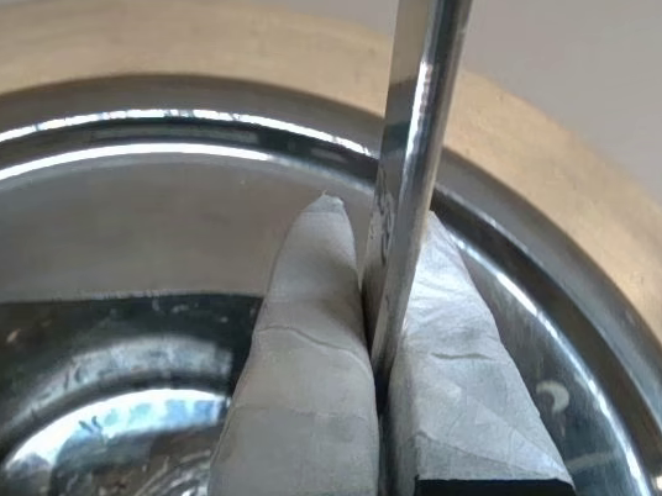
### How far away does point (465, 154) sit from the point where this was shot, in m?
Roughly 0.214m.

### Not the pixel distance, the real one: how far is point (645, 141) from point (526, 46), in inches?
1.8in or so.

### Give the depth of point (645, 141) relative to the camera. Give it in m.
Roughly 0.238m.

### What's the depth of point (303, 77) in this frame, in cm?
Looks like 21.6cm.

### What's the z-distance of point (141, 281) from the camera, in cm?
About 18.5cm.

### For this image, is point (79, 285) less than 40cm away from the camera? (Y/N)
Y

